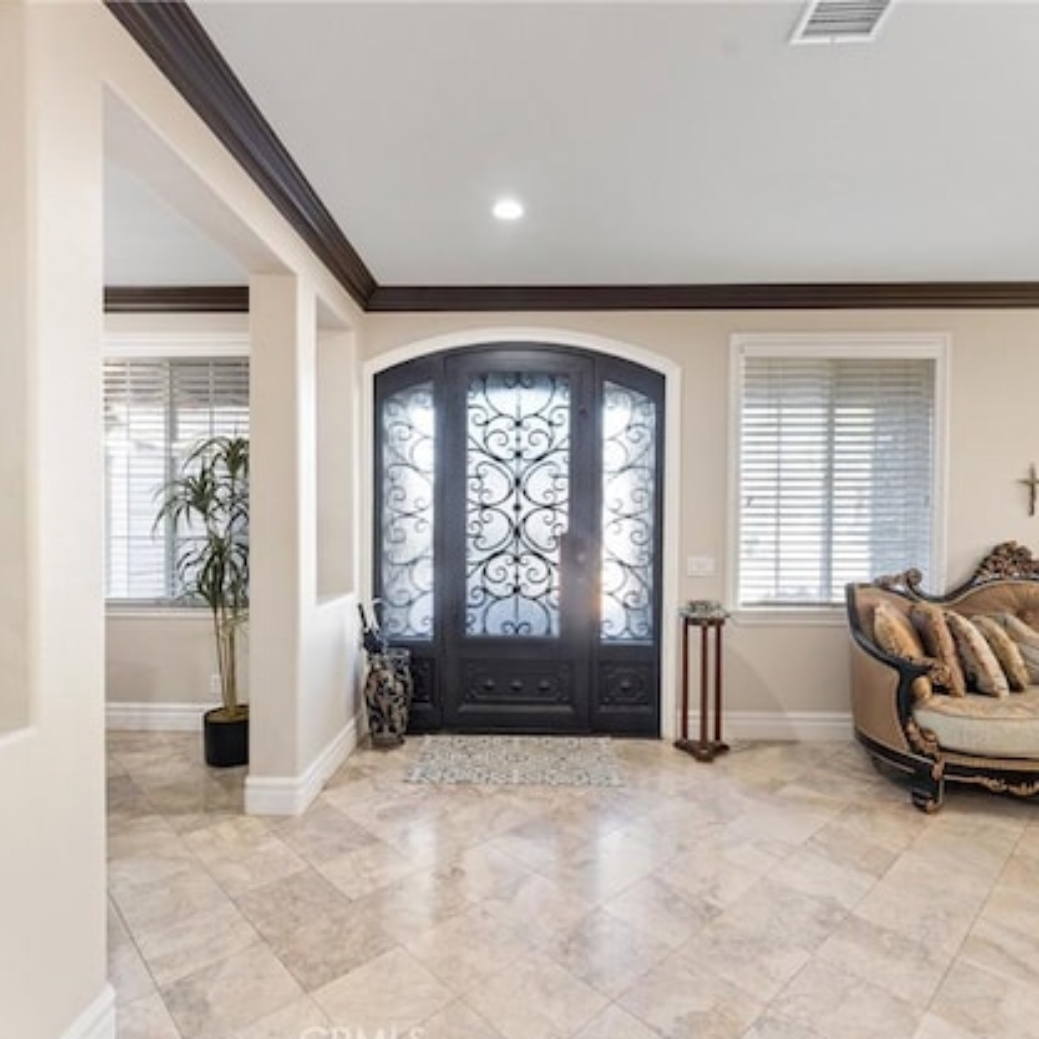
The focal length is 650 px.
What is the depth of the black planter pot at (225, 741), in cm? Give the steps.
Endpoints: (225, 707), (225, 768)
Real size ≈ 33.3 cm
Apparent size = 768 - 707 = 61 px
Depth = focal length × real size / apparent size = 650 × 33.3 / 61 = 354.8 cm
